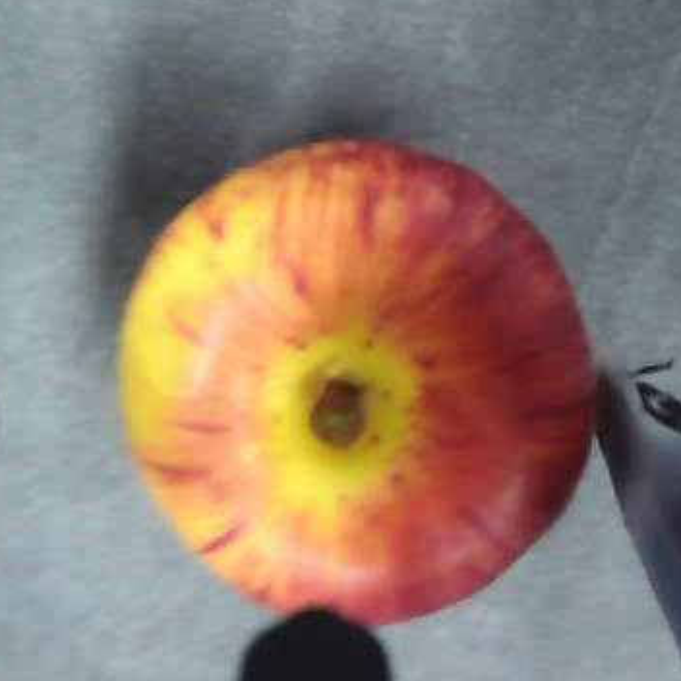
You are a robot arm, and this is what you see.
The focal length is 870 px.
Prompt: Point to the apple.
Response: [353, 378]

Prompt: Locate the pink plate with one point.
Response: Can't see any pink plate.

